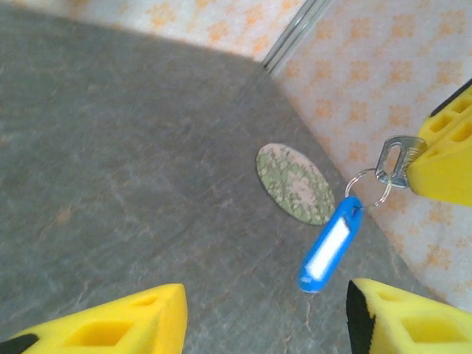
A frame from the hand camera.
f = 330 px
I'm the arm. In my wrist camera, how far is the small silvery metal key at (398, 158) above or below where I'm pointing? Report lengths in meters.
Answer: 0.008 m up
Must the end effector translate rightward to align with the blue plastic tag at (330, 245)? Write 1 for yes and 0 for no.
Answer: 1
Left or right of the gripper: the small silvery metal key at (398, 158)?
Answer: right
